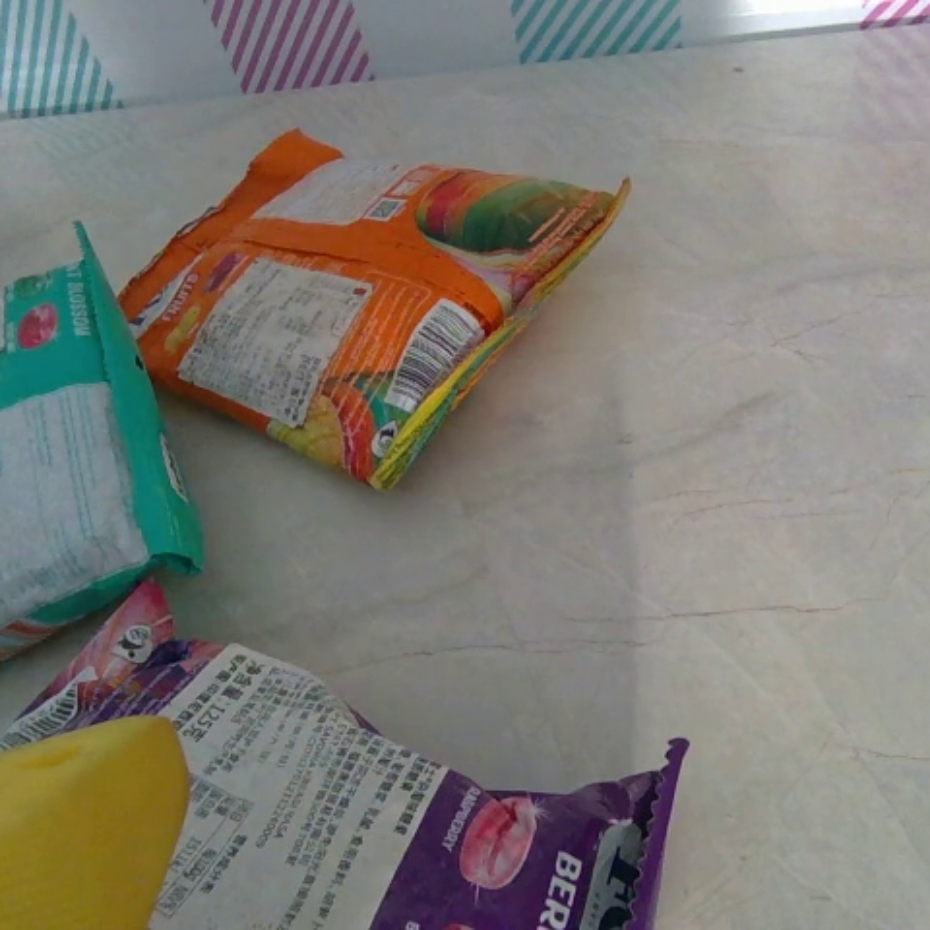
Were the two exactly the same model, which would appear bigger in this gripper's view, the purple packet at pixel 318,824 or the orange packet at pixel 332,309?
=> the purple packet
Which side of the purple packet at pixel 318,824 do I nudge, right or left, so it ends up farther from the middle of the image?
=> right
Would a student be correct in claiming the camera is closer to the purple packet at pixel 318,824 than to the orange packet at pixel 332,309?
=> yes
Sliding the camera sideways to centre the purple packet at pixel 318,824, which way should it move, right or left?
=> left
If the orange packet at pixel 332,309 is the target, is a leftward correction in the camera view the wrong move?
=> no
As the wrist camera sees it, which direction, left or right, takes the gripper away from contact with the orange packet at pixel 332,309?
=> right
